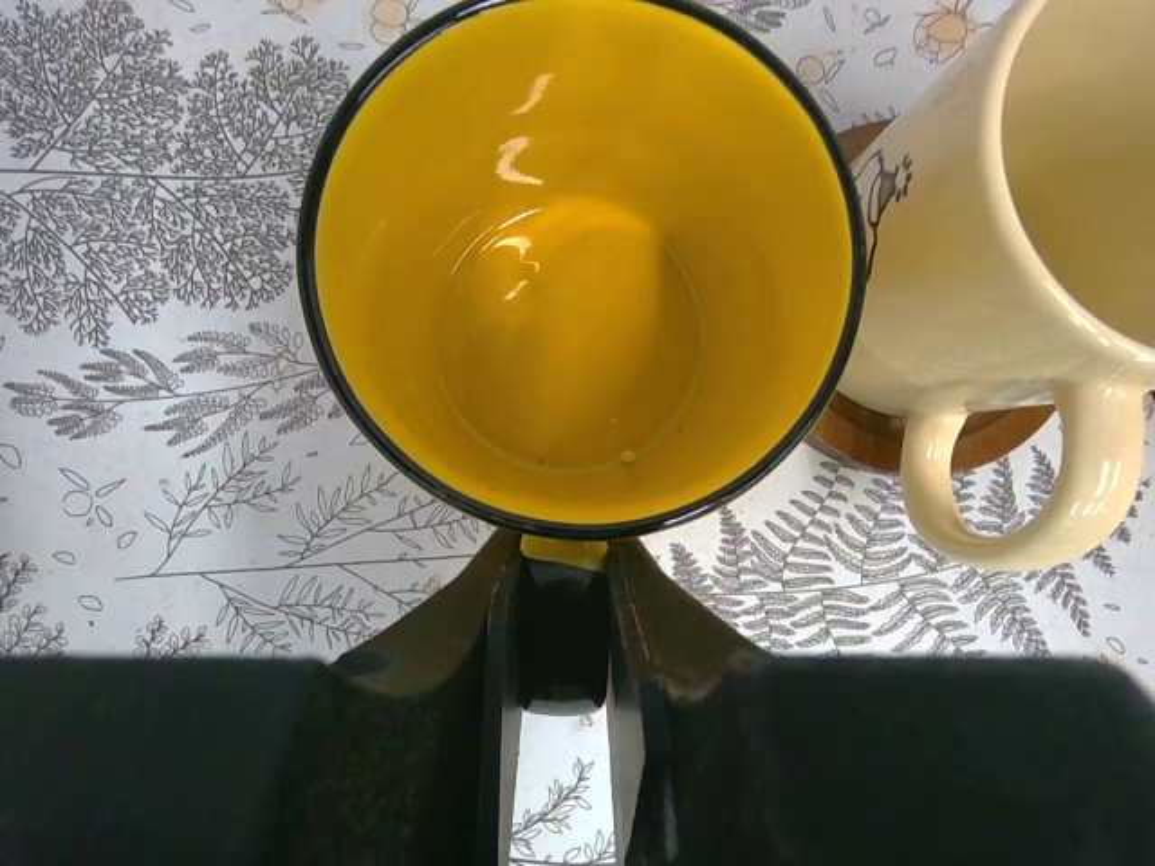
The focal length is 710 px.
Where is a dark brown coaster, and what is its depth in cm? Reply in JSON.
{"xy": [852, 432], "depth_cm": 20.8}
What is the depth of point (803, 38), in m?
0.22
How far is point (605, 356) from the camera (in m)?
0.16
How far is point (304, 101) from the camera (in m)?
0.21
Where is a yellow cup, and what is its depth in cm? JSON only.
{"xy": [580, 253], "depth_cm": 15.4}
